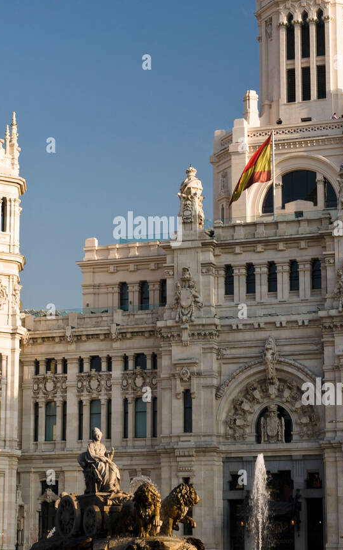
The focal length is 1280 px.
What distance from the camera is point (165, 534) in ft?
155

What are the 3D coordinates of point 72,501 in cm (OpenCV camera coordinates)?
(-384, 880, 4958)

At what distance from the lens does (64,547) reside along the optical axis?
48.3m

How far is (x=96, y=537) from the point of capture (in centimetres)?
4764

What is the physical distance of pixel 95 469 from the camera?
163 ft

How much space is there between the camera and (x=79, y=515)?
49.1 meters

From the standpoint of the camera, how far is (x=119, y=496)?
48957 mm

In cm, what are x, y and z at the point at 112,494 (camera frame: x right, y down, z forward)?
(-226, 843, 4917)

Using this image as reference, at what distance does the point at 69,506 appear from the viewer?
49.6 metres

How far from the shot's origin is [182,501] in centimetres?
4747

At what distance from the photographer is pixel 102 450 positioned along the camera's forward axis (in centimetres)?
5124
